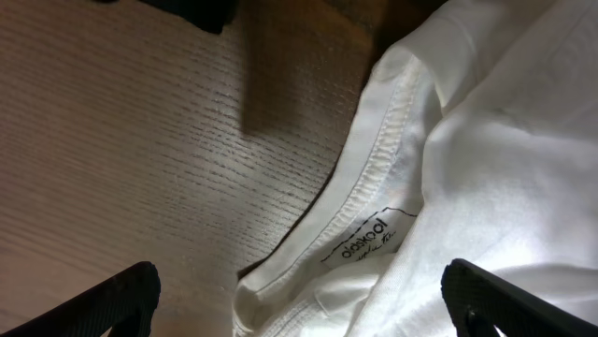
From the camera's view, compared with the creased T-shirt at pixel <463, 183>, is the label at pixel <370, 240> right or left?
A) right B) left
B
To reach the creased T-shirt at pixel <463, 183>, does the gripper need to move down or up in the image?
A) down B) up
B
